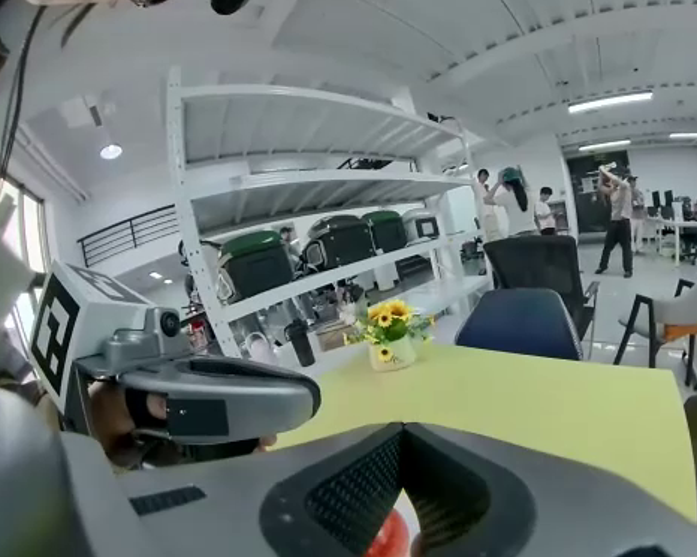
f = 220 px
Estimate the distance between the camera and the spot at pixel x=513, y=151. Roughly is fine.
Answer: 4.0 meters
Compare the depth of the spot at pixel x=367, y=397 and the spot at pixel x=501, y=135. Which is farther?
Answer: the spot at pixel x=501, y=135
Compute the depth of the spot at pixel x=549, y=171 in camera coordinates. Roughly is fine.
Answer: 3.5 meters
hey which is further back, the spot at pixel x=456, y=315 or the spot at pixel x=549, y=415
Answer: the spot at pixel x=456, y=315
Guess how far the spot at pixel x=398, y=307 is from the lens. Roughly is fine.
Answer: 0.6 meters
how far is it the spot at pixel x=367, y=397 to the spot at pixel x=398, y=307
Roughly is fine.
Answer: 0.2 meters
